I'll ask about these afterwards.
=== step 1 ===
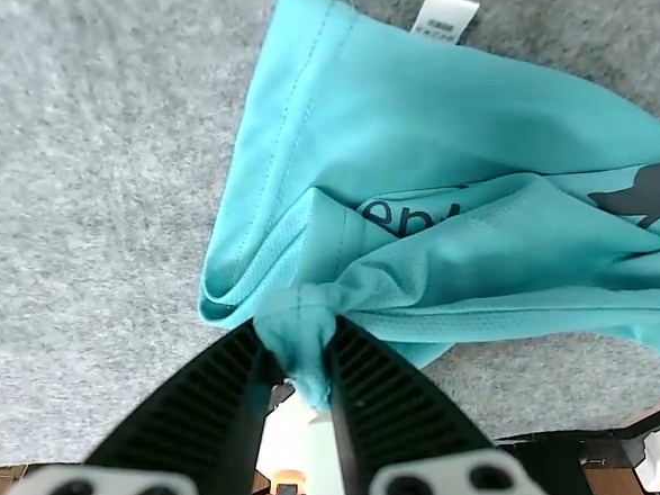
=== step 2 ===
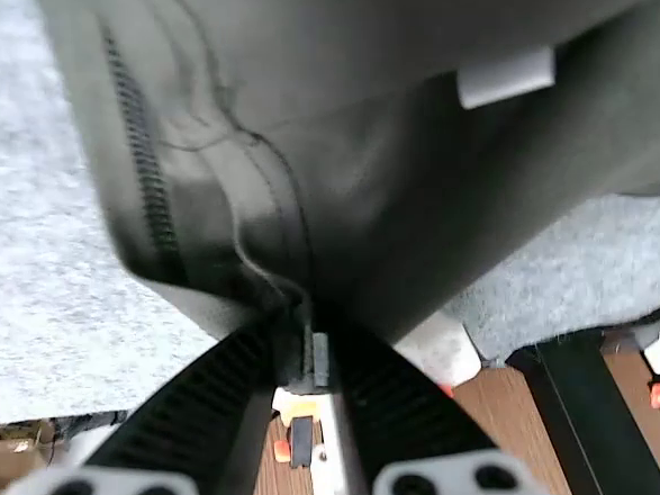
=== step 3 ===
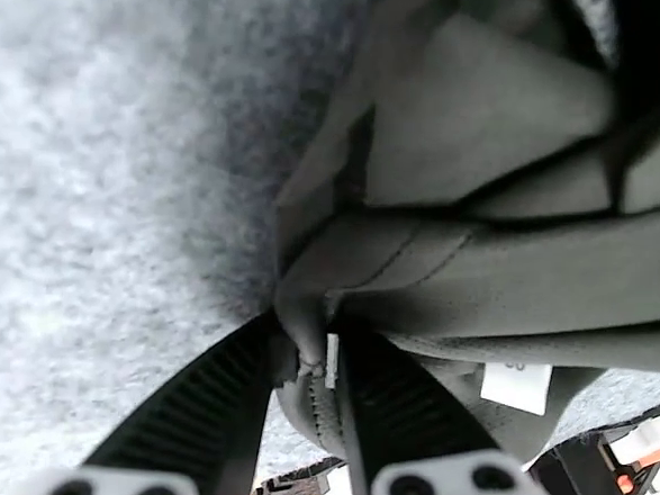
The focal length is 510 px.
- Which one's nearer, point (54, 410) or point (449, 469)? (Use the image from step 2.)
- point (449, 469)
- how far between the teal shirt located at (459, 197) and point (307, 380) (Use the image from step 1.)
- 8.6 cm
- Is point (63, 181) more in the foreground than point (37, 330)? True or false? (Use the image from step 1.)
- true
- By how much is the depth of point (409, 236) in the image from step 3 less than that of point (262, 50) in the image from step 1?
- 5.5 cm
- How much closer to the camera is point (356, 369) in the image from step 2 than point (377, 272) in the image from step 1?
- 4.4 cm
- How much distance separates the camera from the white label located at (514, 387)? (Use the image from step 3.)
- 15.3 cm
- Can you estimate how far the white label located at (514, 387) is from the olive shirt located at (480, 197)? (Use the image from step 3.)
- 8.6 cm
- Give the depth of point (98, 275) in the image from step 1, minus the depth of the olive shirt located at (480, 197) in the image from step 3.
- 11.0 cm
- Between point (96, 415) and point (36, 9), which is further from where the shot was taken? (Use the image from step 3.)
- point (96, 415)
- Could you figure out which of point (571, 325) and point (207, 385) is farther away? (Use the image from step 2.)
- point (571, 325)
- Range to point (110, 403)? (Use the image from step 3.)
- 12.9 cm
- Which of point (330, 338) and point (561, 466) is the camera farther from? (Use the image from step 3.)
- point (561, 466)
